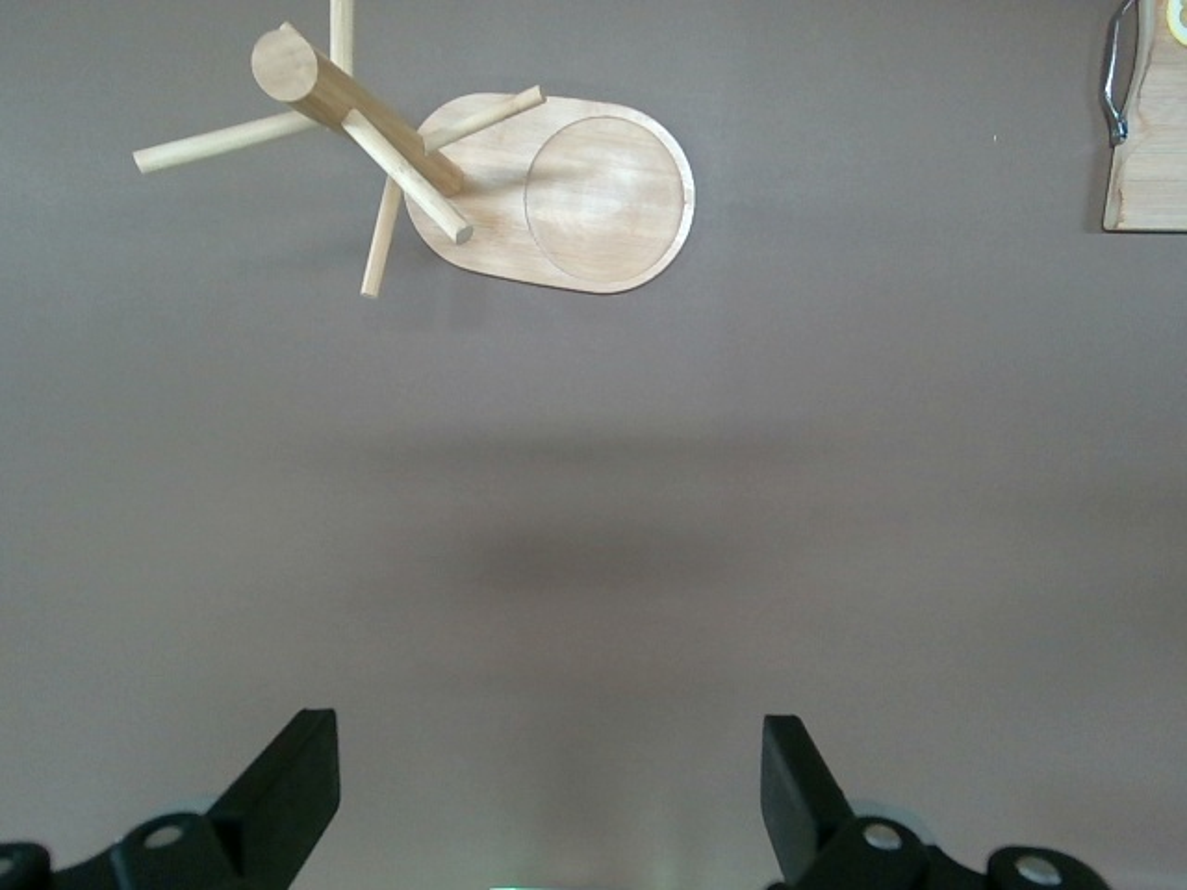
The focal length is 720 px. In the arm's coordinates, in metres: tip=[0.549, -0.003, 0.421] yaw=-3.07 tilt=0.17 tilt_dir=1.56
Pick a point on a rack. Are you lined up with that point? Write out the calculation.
Rack: at (559, 197)
Where the gripper would land: (593, 397)
Error right in the image: about -0.022 m
Error up in the image: about 0.152 m
Image right, in the arm's axes = (cos(yaw), sin(yaw)) = (cos(-3.07), sin(-3.07)) = (-0.997, -0.072)
Image up, in the arm's axes = (-sin(yaw), cos(yaw)) = (0.072, -0.997)
Move = error right * image right + error up * image up = -0.022 * (-0.997, -0.072) + 0.152 * (0.072, -0.997) = (0.033, -0.150) m
Target = tip + move = (0.549, -0.003) + (0.033, -0.150) = (0.582, -0.153) m
Length of the move = sqrt(0.033^2 + (-0.150)^2) = 0.154 m
Lined up (within 0.02 m)? 0.154 >= 0.02, so no
